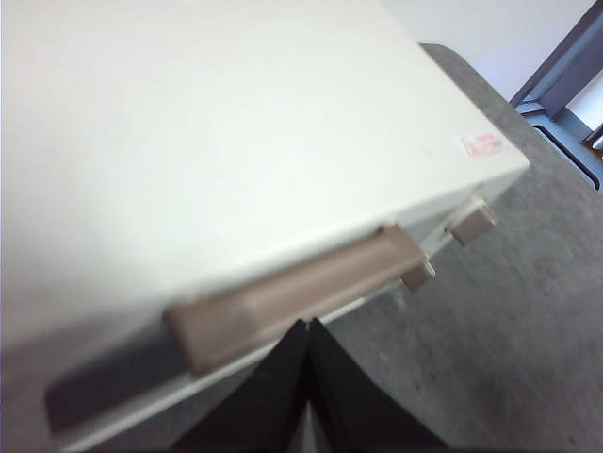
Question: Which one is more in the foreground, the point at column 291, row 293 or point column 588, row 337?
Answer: the point at column 291, row 293

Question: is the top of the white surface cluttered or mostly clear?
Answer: mostly clear

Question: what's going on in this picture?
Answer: a tilted close-up looks down at a big white piece that seems to be furniture, with brownish parts along its side, above a dark grey floor, and a dark pointed gripper tip pokes in at the bottom.

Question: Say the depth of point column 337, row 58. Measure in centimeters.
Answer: 29.3 centimetres

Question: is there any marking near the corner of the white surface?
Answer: yeah, there's a small reddish-pink mark near the right corner.

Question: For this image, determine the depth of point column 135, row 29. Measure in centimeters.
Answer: 22.6 centimetres

